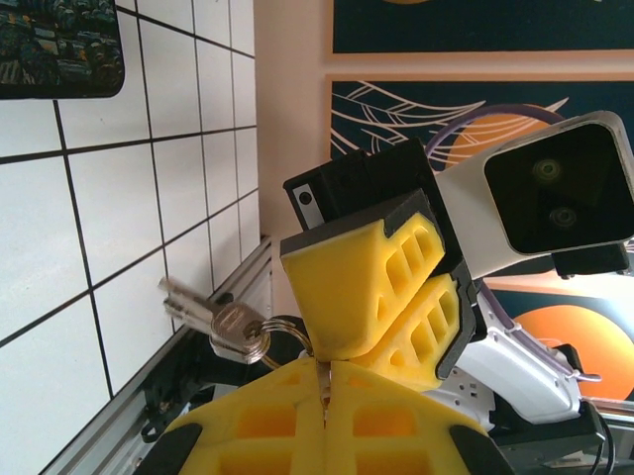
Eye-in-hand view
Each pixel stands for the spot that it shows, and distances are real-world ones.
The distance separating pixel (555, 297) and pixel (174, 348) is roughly 64 centimetres.
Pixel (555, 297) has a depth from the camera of 69 centimetres.
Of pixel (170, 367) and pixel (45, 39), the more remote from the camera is pixel (170, 367).
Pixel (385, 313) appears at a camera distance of 11 centimetres.
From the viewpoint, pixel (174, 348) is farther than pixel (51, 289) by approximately 15 centimetres.
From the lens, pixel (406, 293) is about 12 centimetres away.
